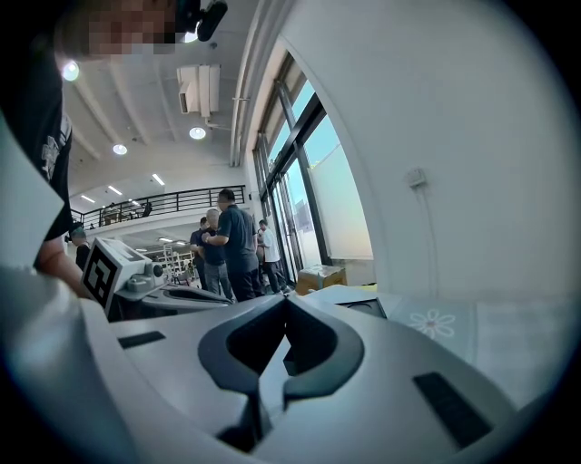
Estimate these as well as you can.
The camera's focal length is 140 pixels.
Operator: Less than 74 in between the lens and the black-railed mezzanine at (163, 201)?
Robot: No
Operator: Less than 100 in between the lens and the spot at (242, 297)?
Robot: Yes
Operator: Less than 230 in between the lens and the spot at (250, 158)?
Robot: Yes
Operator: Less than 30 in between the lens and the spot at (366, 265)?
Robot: No
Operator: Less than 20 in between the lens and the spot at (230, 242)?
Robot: No
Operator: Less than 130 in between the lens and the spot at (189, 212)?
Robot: No
